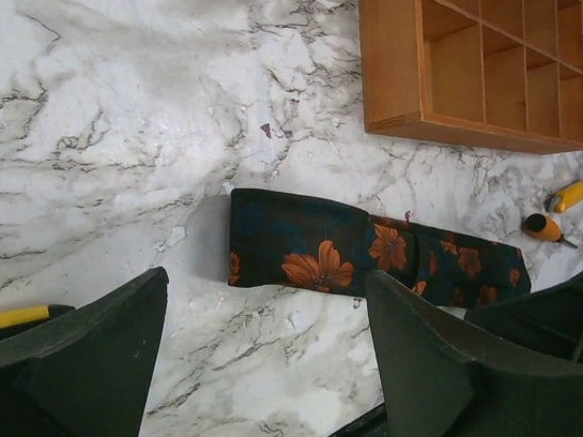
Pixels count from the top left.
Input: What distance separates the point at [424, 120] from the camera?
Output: 11.0 inches
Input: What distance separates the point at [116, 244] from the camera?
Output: 7.8 inches
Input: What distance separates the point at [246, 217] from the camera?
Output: 8.2 inches
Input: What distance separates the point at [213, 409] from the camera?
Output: 9.0 inches
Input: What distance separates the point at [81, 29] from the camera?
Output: 7.5 inches
